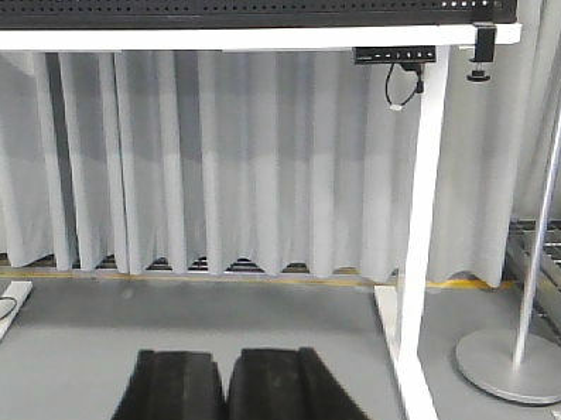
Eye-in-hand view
I'd like the distance from the camera to the spot at pixel (509,173). Tell me briefly.
Answer: 197cm from the camera.
For the spot at pixel (45,152) and the spot at pixel (444,84), whose distance to the camera is larger? Tell me briefly.
Answer: The spot at pixel (45,152) is more distant.
How much extra distance from the camera does the spot at pixel (221,341) have compared with the spot at pixel (418,47)? Tell me briefly.
Answer: By about 64cm.
Give me the range from the camera to the spot at pixel (27,2). Tell me briefly.
Answer: I'd say 112cm.
What's the depth of the spot at pixel (3,225) in this frame? Tell me briefly.
Answer: That's 206cm.
